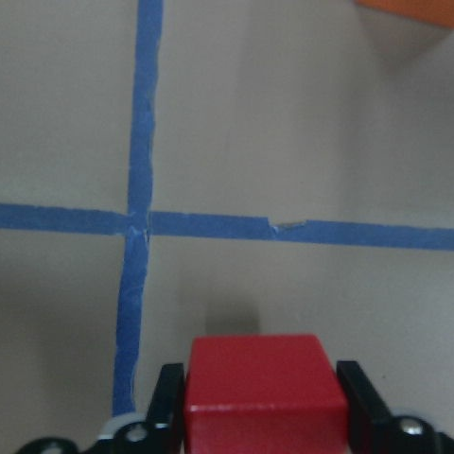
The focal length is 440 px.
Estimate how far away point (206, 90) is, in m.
0.18
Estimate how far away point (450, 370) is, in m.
0.20
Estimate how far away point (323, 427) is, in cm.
12.9
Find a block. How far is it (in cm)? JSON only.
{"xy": [265, 392], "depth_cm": 13.2}
